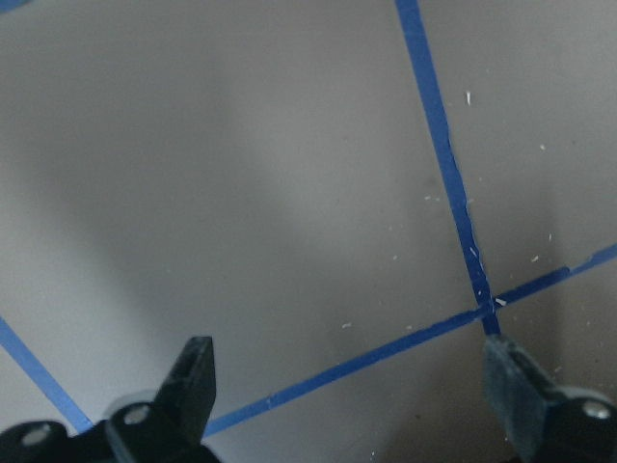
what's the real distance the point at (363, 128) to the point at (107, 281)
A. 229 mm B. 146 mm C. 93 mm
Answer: B.
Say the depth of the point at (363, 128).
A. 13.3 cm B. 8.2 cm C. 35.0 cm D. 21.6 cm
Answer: D.
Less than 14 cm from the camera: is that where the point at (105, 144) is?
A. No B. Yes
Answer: A.
